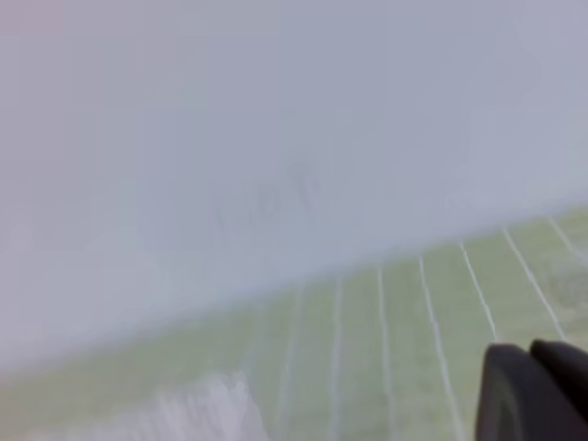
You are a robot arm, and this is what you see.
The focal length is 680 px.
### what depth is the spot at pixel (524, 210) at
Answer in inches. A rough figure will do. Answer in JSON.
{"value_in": 30}

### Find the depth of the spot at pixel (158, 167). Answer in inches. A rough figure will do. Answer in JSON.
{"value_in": 31}

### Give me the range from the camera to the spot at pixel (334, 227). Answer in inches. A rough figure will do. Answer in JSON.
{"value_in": 31}

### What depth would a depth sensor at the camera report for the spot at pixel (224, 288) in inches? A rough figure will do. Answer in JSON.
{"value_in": 33}

